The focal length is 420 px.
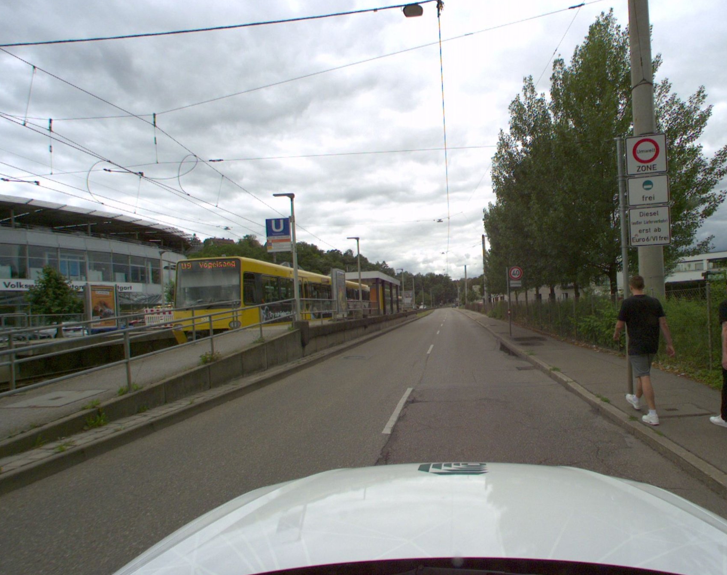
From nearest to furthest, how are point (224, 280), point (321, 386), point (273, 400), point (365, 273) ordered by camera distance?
point (273, 400), point (321, 386), point (224, 280), point (365, 273)

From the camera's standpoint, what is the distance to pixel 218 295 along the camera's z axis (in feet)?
55.1

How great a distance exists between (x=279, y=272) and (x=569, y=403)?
14.2 meters

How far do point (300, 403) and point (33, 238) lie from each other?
4927cm

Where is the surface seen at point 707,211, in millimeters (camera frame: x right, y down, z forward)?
(11718, -2616, 12316)

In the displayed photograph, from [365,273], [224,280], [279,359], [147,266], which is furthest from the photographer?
[147,266]

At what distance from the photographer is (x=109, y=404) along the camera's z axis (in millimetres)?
6246

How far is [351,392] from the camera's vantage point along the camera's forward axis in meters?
8.02

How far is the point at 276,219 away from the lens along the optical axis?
13.5 meters

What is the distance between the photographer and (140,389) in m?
6.91

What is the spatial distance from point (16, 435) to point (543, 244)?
559 inches

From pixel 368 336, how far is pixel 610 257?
11.9 meters

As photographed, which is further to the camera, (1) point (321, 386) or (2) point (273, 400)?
(1) point (321, 386)

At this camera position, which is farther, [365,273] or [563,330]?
[365,273]

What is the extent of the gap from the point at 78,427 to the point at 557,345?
12317 millimetres

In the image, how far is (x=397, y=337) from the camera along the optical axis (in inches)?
836

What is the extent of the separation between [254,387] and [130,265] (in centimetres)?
5188

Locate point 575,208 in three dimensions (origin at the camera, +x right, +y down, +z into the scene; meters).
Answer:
(7.84, -2.92, 14.32)

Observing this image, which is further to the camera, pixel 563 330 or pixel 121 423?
pixel 563 330

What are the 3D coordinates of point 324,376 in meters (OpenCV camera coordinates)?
(-0.81, 2.07, 10.06)

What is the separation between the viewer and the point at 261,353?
10.5m

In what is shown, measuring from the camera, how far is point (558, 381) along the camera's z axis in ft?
25.5

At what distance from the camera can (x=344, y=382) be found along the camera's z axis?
9.26 m
